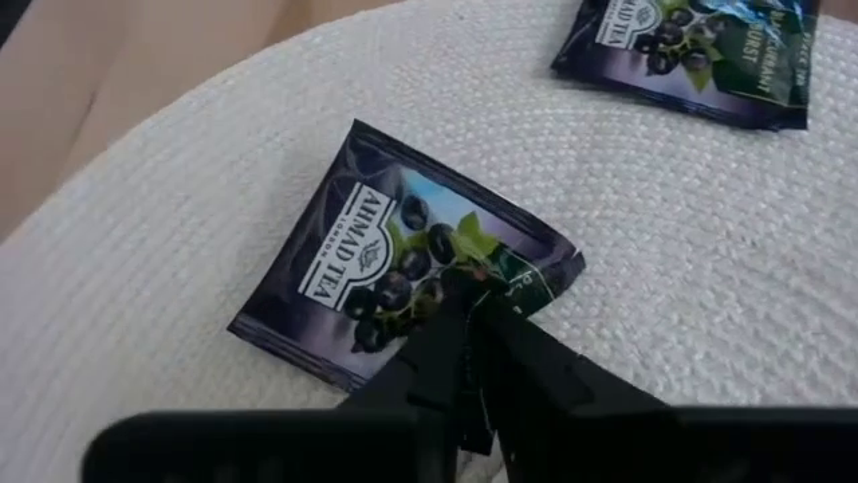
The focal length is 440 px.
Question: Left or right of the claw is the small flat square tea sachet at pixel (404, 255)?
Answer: left

